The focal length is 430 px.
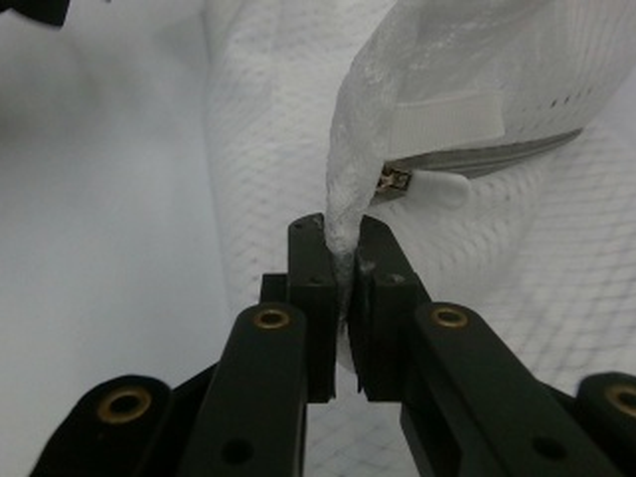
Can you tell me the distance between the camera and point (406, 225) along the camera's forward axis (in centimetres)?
14.3

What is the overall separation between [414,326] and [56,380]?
6.20 inches

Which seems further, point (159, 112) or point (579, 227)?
point (159, 112)

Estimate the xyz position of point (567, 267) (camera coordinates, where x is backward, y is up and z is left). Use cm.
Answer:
(-16.4, -1.1, -9.4)

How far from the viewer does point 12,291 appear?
7.53 inches

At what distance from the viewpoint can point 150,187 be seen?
0.212 m

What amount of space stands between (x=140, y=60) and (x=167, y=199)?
12.0 centimetres

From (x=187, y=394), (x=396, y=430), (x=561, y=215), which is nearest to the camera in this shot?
(x=187, y=394)

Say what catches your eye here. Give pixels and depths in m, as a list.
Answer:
- grey zipper (485, 159): 0.158 m

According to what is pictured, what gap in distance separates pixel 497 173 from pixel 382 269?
0.105m

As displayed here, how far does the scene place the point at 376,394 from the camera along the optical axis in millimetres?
80

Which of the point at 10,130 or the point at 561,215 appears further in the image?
the point at 10,130

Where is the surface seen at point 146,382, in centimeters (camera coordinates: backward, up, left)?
(-5.9, -2.0, 2.4)

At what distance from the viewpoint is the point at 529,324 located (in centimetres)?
15.4

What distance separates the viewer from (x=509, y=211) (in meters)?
0.164

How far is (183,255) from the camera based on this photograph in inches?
7.39

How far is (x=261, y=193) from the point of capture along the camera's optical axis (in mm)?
193

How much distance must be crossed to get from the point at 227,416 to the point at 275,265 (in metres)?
0.124
